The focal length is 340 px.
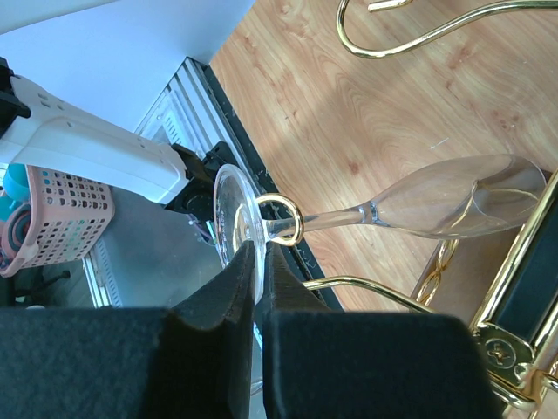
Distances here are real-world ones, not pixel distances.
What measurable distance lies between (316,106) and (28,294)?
3.278m

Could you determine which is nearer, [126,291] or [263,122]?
[263,122]

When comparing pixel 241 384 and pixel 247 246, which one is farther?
pixel 247 246

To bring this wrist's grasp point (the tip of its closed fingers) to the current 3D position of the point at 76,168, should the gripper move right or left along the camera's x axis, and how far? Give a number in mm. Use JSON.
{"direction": "left", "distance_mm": 189}

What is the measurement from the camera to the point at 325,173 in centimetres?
46.7

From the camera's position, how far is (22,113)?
260 mm

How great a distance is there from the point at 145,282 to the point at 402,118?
1.938ft

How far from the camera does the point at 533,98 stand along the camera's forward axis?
330mm

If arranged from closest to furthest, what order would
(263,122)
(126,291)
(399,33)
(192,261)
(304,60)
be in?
(399,33)
(304,60)
(263,122)
(192,261)
(126,291)

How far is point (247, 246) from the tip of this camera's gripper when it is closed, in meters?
0.013

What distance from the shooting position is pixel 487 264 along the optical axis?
1.093 feet

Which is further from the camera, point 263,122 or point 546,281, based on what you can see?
point 263,122

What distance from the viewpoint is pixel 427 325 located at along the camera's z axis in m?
0.034

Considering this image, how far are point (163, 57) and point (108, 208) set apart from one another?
35.9cm

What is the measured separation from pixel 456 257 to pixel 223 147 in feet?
1.283

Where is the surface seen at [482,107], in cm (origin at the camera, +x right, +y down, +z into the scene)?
(21.8, -10.5, 35.6)

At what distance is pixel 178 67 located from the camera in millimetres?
680

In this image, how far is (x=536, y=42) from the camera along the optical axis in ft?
1.085

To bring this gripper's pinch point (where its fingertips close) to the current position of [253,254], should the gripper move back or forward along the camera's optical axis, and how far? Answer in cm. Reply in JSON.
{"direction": "back", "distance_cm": 2.0}

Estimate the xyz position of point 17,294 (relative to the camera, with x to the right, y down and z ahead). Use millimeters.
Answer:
(-2153, 726, 2794)

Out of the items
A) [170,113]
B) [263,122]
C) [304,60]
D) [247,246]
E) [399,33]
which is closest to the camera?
[247,246]

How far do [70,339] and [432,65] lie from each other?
0.445 meters

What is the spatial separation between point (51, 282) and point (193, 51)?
295.2 cm

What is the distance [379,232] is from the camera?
0.418m

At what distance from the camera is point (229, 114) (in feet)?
2.005

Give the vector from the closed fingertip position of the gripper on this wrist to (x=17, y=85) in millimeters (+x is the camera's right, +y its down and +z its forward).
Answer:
(-203, -118, 123)

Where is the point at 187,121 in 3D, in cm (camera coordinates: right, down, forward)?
(-17.3, -16.6, 65.7)
